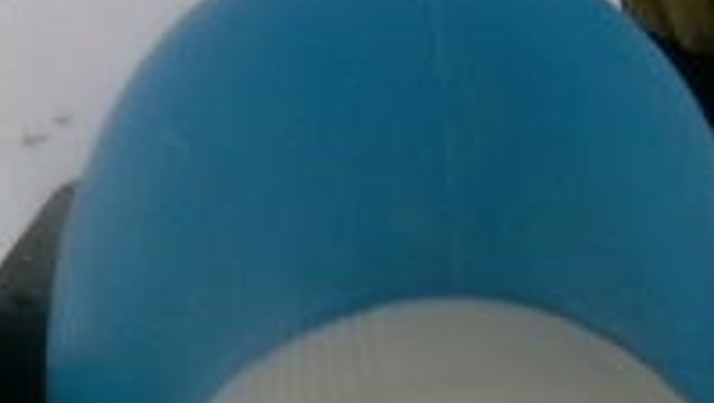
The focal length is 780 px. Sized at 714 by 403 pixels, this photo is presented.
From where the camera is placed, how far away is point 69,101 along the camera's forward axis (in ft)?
0.677

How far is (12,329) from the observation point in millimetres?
89

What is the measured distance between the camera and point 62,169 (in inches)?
8.29

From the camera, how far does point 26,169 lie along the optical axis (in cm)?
21.0

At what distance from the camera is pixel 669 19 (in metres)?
0.384
